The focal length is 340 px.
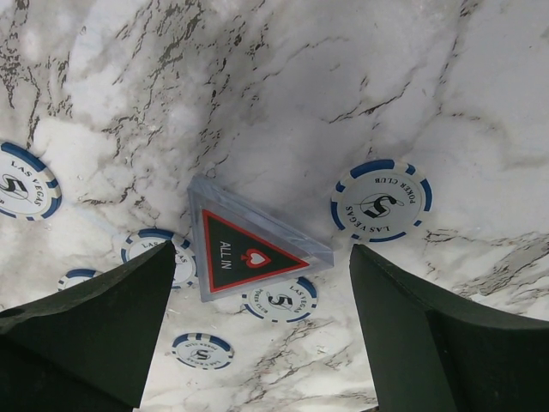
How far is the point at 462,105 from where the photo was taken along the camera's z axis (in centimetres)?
11.2

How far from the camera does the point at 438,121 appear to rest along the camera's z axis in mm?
116

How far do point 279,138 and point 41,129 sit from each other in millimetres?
92

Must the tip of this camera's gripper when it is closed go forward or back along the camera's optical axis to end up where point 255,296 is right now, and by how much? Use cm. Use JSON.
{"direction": "forward", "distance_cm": 3.2}

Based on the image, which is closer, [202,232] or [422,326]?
[422,326]

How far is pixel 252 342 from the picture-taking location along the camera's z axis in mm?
211

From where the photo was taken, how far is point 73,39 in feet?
0.353

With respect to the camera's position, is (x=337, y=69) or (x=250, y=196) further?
(x=250, y=196)

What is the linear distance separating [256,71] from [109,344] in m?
0.093

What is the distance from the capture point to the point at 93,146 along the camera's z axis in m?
0.132

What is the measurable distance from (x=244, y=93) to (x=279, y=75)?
14mm

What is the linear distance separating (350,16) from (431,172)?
0.210 feet

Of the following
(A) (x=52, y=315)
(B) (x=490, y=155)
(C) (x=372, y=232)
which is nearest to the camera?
(A) (x=52, y=315)

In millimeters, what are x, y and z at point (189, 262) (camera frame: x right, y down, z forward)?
(-43, 26, 166)

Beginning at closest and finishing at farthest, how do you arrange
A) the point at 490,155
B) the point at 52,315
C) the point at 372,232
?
the point at 52,315
the point at 490,155
the point at 372,232

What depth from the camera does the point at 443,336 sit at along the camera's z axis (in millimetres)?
67

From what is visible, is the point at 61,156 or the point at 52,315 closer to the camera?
the point at 52,315

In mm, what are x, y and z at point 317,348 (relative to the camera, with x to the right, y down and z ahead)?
(26, 87, 210)

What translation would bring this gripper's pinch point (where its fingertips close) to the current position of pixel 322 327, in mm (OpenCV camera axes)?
(33, 50, 46)

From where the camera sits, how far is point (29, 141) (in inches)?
5.21

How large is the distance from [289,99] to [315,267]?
0.083m

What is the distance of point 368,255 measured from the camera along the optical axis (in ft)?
0.409

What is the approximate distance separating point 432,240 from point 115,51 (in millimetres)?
145

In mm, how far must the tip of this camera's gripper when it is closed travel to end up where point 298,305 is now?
51

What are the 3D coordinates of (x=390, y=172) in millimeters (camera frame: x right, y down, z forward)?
(44, -15, 129)

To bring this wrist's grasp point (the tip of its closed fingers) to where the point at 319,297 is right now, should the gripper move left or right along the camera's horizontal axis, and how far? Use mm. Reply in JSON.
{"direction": "right", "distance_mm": 29}

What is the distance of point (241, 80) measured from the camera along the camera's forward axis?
0.368 feet
